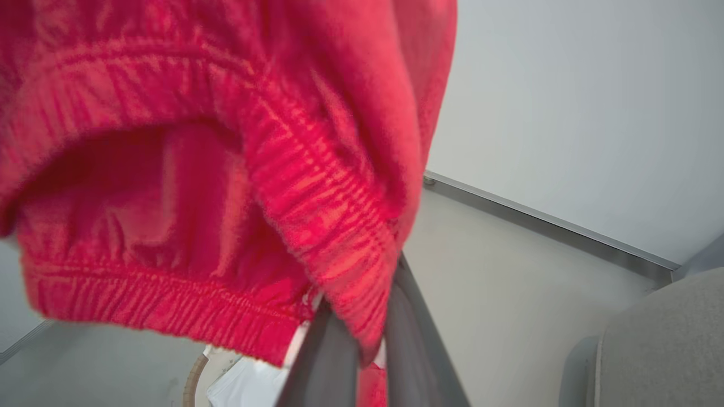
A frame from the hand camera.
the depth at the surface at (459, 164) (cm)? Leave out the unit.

63.5

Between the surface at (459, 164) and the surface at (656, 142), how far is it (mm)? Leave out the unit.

326

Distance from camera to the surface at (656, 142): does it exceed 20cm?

yes

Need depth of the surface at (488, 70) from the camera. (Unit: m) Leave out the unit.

0.488

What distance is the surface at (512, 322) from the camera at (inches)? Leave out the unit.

19.9

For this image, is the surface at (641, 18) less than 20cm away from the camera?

no

